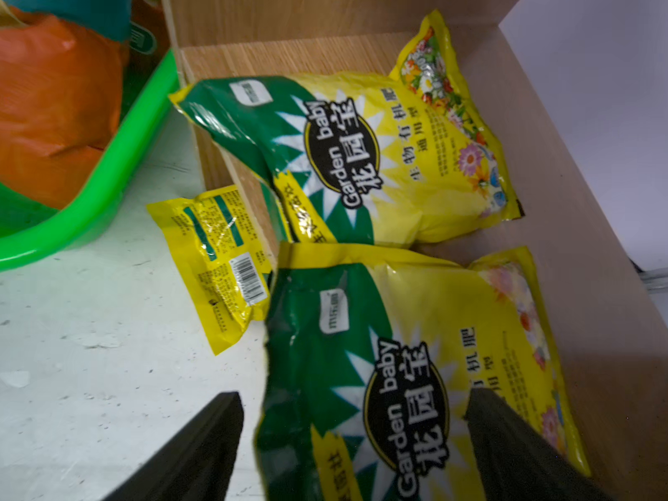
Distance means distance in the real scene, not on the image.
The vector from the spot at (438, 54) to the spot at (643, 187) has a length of 50cm.
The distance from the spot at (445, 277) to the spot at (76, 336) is 28cm.
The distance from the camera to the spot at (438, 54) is 17cm.
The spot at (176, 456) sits 7cm from the camera.
